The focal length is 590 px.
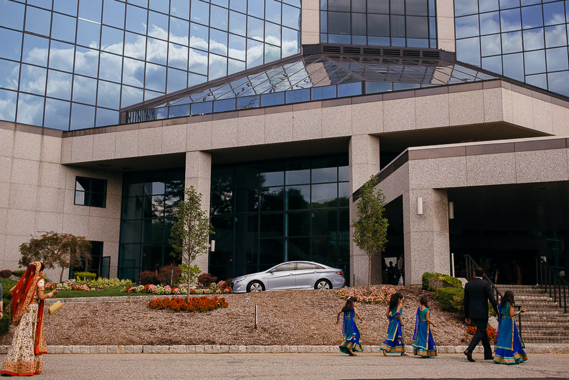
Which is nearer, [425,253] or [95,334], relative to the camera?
[95,334]

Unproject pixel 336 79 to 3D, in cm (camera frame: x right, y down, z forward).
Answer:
(259, -557, 2977)

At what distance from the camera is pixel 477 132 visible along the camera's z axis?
26469mm

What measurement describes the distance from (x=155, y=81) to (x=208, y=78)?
12.0ft

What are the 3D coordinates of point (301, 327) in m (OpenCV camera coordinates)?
(0.44, 3.58, 15.37)

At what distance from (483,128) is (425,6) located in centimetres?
1712

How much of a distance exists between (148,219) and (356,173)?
1411 centimetres

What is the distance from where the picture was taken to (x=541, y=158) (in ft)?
58.9

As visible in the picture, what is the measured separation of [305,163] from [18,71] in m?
17.0

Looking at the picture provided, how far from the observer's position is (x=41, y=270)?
10.1 m

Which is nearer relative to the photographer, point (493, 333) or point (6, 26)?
point (493, 333)

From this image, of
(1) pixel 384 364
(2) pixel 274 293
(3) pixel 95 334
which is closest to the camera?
(1) pixel 384 364

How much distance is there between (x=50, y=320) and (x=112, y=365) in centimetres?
589

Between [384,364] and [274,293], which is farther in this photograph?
[274,293]

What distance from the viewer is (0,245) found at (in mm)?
30656

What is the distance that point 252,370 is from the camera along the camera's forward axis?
32.0 ft

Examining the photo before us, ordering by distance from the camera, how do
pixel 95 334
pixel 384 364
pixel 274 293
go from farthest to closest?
pixel 274 293 > pixel 95 334 > pixel 384 364

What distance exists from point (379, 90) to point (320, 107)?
9.43 ft

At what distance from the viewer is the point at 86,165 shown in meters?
34.1

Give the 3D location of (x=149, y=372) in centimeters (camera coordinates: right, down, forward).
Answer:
(-220, 296, 962)

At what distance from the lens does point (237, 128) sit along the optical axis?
2967cm

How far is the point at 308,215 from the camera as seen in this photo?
30.9 meters

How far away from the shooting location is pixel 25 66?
110 feet
